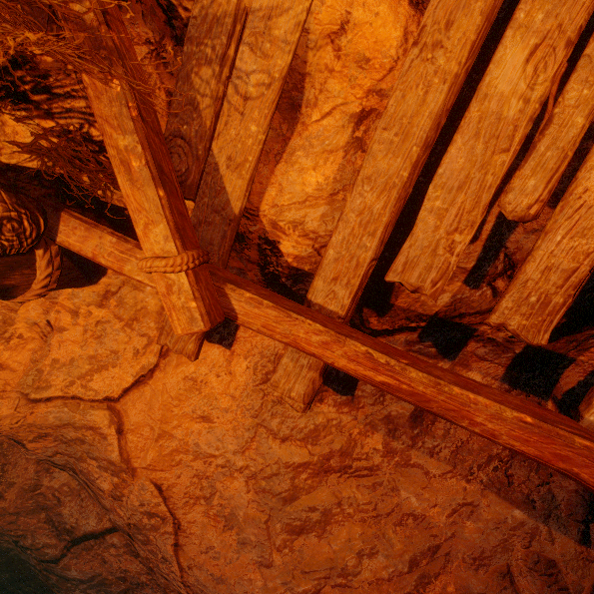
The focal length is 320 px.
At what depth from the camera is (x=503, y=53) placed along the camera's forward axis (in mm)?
1216

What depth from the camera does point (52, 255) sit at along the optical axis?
5.54 feet

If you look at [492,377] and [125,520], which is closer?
[492,377]

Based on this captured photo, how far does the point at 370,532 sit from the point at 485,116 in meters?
2.51

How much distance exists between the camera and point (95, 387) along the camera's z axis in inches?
89.6

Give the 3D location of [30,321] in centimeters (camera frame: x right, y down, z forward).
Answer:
(-186, 18, 226)

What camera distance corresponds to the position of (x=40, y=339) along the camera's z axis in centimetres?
233

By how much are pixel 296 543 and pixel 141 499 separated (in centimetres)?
120

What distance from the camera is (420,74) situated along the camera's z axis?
128 centimetres

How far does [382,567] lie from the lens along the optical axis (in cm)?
211

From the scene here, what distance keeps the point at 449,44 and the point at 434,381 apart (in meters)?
1.33

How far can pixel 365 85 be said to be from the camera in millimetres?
1487

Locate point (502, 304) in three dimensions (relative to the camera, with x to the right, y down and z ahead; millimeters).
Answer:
(903, 36, 1383)

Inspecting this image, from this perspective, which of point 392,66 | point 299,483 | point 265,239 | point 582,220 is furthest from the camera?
point 299,483

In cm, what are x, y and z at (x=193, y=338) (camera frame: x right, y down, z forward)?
(-58, 24, 179)

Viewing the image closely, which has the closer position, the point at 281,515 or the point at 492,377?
the point at 492,377

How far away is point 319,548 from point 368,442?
2.71ft

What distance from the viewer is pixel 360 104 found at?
1534 mm

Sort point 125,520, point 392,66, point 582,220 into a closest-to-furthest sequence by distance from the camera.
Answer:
point 582,220 → point 392,66 → point 125,520

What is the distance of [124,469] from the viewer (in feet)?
7.71

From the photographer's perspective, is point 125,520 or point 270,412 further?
point 125,520

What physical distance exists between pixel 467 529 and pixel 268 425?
1.47 meters

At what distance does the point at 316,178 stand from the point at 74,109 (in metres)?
1.17
